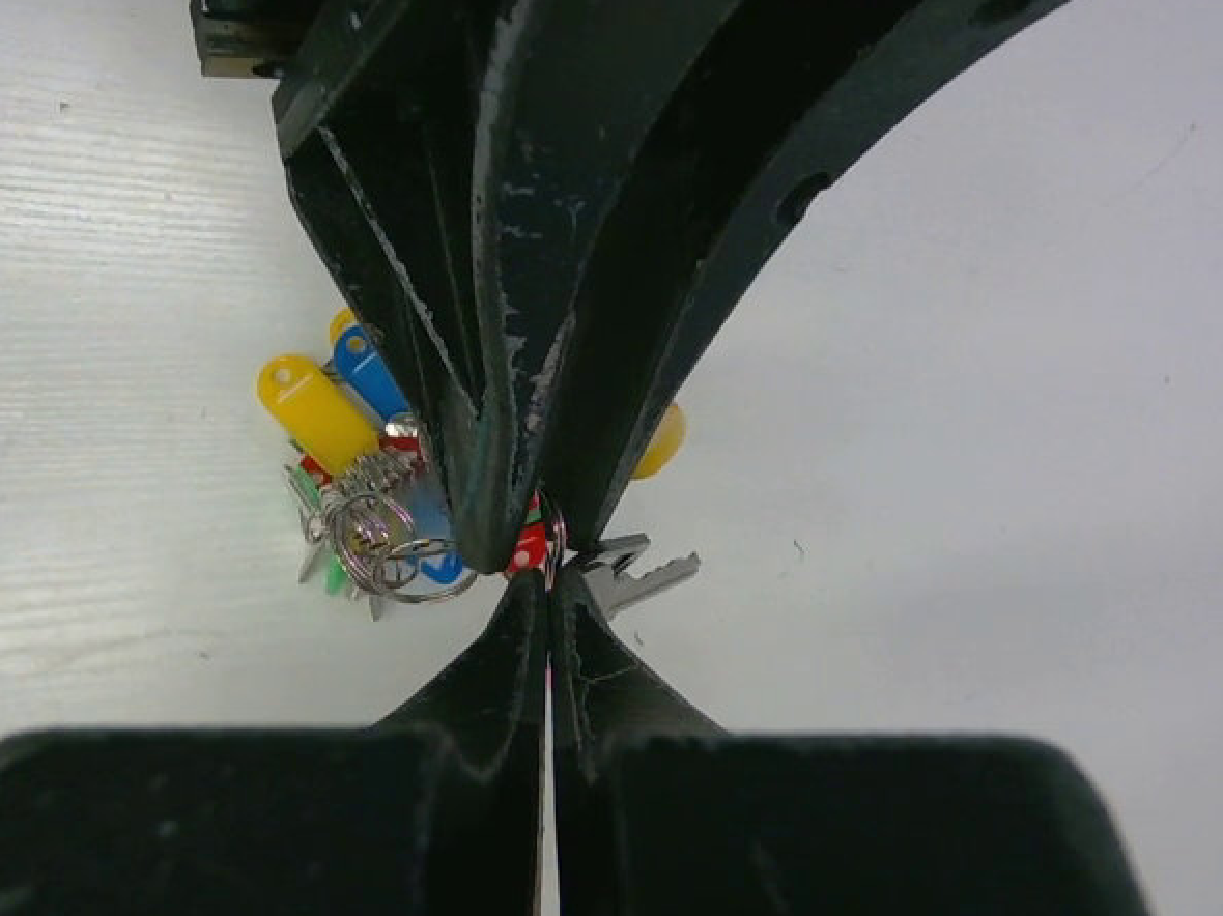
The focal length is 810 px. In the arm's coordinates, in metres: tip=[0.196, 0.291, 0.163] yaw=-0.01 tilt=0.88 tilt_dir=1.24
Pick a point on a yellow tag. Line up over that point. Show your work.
Yellow tag: at (297, 394)
Spot straight below the gripper: (400, 509)
Gap right in the image ≈ -0.035 m
Gap up in the image ≈ 0.041 m
Image right, in the arm's axes = (cos(yaw), sin(yaw)) = (cos(-0.01), sin(-0.01)) = (1.000, -0.010)
Image up, in the arm's axes = (-sin(yaw), cos(yaw)) = (0.010, 1.000)
Move = gap right × image right + gap up × image up = -0.035 × (1.000, -0.010) + 0.041 × (0.010, 1.000) = (-0.035, 0.041) m
Target = tip + move = (0.196, 0.291) + (-0.035, 0.041) = (0.161, 0.332) m
Distance to move = √((-0.035)² + 0.041²) = 0.054 m
Already lined up (within 0.02 m)? 0.054 ≥ 0.02, so no
